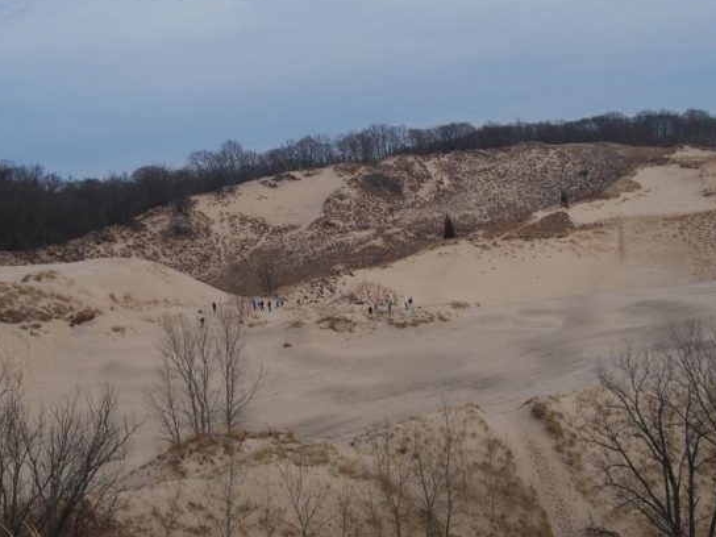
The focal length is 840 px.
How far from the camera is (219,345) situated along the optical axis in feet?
93.7

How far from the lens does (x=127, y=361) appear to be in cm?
3159

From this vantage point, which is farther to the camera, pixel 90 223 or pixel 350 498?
pixel 90 223

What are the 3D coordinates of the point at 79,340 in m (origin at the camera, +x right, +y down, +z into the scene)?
(-11.14, 2.87, 33.32)

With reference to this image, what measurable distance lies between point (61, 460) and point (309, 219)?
60.0 meters

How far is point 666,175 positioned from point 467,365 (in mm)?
50020

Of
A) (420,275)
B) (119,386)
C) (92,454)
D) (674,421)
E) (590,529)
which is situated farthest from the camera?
(420,275)

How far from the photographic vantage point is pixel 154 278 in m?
40.8

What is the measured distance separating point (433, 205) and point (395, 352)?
4491cm

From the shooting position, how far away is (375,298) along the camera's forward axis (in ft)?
138

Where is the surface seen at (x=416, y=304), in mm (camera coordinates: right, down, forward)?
(2908, 1812, 42050)

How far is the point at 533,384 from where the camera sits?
1072 inches

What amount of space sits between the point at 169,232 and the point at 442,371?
45181 mm

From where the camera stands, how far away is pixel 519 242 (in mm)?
52357

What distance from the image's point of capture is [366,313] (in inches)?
1434

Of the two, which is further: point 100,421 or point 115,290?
point 115,290

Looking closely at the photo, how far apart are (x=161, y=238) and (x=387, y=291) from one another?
104ft

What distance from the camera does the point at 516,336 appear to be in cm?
3278

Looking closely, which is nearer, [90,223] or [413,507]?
[413,507]

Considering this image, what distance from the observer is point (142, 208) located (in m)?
76.4

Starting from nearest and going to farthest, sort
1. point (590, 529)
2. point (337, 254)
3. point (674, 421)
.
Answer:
point (590, 529)
point (674, 421)
point (337, 254)

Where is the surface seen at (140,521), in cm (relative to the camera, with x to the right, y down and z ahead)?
(-482, 560, 1838)

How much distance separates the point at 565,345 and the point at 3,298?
869 inches
